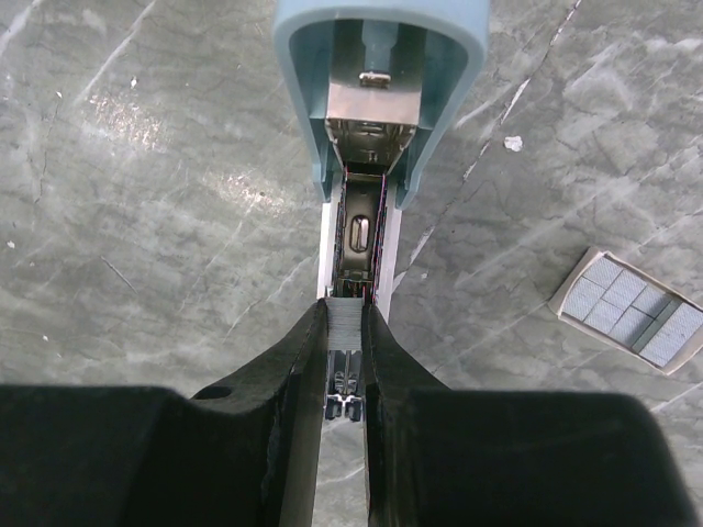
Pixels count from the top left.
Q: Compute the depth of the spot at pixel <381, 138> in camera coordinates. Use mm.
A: 77 mm
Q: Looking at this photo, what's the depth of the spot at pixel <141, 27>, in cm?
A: 15.3 cm
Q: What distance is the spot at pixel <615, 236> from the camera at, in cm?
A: 17.1 cm
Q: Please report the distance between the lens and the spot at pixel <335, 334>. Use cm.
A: 15.3 cm
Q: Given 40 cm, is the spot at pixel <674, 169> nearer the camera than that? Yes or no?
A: yes
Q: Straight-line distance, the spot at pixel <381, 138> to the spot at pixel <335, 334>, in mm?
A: 91 mm
